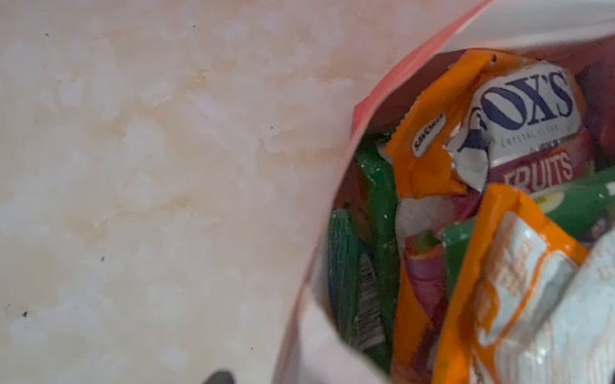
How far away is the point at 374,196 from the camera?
222 millimetres

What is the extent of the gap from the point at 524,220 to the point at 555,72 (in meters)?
0.114

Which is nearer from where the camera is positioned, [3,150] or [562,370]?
[562,370]

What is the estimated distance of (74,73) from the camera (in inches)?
14.23

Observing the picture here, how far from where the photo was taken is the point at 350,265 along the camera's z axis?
24.2 cm

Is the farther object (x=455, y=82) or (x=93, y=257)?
(x=93, y=257)

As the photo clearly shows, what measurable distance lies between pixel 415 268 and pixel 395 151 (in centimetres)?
4.0

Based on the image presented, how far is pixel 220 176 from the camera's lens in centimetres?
35.7

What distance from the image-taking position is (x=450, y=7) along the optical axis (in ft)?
1.167

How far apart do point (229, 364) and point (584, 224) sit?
25.9 cm

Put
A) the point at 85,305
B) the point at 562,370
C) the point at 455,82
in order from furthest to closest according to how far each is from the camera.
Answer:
the point at 85,305, the point at 455,82, the point at 562,370

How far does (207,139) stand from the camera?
1.173 ft

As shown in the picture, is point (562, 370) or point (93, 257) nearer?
point (562, 370)

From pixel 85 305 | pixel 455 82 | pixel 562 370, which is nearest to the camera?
pixel 562 370

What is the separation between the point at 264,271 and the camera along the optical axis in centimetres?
35.4

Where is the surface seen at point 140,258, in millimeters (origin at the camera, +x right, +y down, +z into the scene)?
(-95, 34, 356)

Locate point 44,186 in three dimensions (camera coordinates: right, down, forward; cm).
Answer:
(-15.1, -0.7, 35.9)

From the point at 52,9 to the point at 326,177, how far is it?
20.0 centimetres

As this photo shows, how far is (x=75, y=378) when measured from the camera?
35.5cm

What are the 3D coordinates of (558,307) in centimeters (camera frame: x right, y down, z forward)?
(6.0, 2.6, 12.0)

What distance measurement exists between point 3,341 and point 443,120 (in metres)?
0.290

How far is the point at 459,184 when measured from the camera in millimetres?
182

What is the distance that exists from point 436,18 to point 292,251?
0.179m
